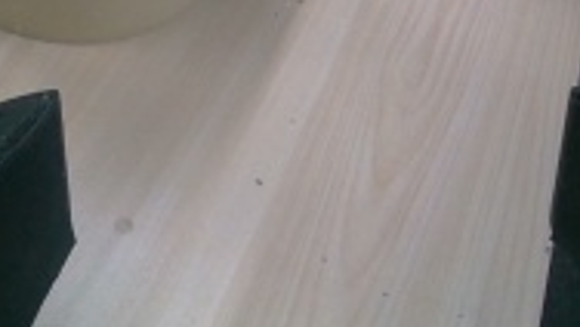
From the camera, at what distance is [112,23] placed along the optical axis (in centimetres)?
25.9

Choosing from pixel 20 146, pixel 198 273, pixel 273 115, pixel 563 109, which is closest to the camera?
pixel 20 146

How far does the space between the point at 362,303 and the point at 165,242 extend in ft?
0.240

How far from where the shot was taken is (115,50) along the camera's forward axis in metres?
0.269

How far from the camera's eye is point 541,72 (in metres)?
0.318

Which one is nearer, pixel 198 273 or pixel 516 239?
pixel 198 273

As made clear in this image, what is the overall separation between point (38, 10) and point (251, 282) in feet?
0.426

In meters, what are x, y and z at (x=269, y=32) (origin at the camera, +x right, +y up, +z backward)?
(-0.009, 0.058, -0.292)

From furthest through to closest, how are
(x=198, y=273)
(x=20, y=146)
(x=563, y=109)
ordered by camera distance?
(x=563, y=109)
(x=198, y=273)
(x=20, y=146)

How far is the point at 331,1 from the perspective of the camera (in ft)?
1.014

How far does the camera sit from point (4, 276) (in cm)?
7.9

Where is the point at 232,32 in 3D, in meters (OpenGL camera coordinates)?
(-0.025, 0.057, -0.288)

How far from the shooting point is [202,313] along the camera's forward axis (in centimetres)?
23.1

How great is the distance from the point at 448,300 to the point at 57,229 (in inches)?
7.43

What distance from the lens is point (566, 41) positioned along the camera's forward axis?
0.332m

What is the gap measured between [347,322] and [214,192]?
0.215ft

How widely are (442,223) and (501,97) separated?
2.90 inches

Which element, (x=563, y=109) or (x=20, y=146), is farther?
(x=563, y=109)

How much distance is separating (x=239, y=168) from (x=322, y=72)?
0.061 meters

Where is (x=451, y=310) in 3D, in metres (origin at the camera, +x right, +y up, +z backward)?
(0.058, -0.052, -0.253)

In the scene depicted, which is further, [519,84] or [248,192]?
[519,84]

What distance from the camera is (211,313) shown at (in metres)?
0.232

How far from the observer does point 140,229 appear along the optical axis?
0.783ft
